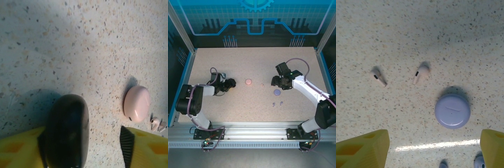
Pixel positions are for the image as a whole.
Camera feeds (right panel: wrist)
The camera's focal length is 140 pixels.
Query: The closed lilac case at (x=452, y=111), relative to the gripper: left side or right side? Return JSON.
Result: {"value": "right"}
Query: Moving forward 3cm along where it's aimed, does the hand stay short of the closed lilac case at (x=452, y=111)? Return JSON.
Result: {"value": true}
